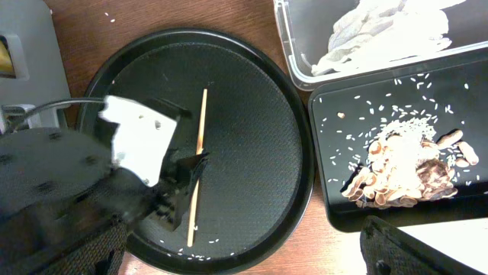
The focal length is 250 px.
Determine the lateral and vertical displacement of the end effector required to align it with the round tray at (180, 61) in the gripper's frame. In centimeters, please.
=> 9.1 cm left, 2.2 cm up
Robot self-check: advance 10 cm in gripper direction; still short of the round tray at (180, 61)?
=> yes
Along the tool's pointing axis, how far past the tip is the chopstick at (203, 99), in centimeters?
=> 27.3 cm
